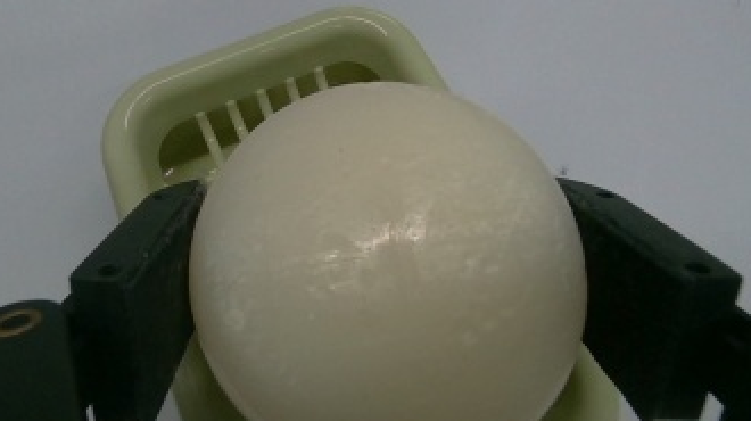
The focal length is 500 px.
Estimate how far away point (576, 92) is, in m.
0.161
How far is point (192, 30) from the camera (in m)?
0.170
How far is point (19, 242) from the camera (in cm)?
14.4
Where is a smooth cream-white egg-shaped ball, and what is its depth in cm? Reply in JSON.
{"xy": [390, 278], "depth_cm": 6.8}
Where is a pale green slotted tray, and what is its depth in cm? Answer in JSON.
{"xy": [190, 110], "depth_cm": 13.2}
